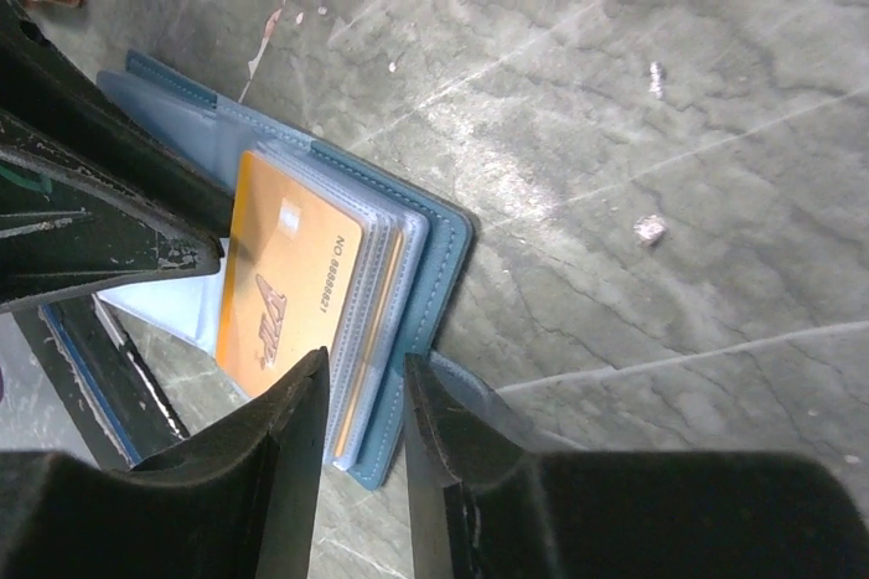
(1) In this photo, is the gold credit card seen at [295, 241] on the right or the left side of the gripper?
Solution: left
(2) For the blue card holder seen at [156, 96] to reach the gold credit card seen at [295, 241], which vertical direction in the image does it need to move?
Solution: down
(3) Someone wants to drag the blue card holder seen at [156, 96] to the gold credit card seen at [295, 241]. Do they drag it right or left in the picture?
Solution: right
